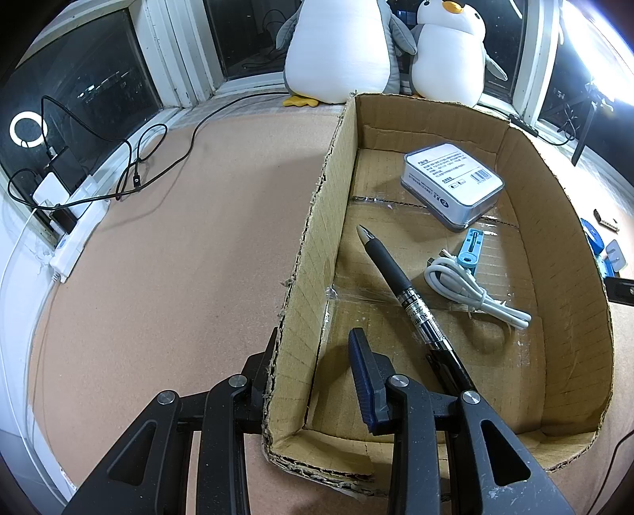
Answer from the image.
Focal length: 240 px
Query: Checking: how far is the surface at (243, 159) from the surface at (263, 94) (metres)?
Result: 0.242
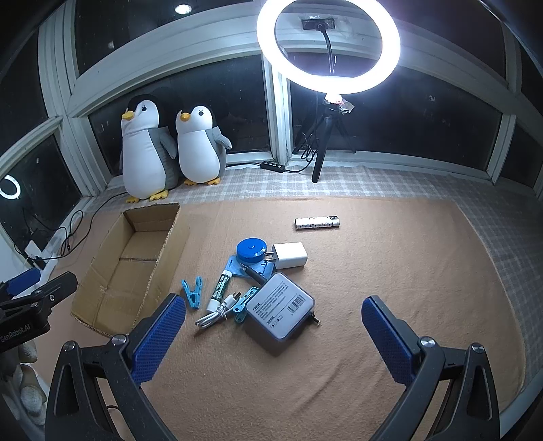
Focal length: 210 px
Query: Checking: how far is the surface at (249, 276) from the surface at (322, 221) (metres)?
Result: 0.164
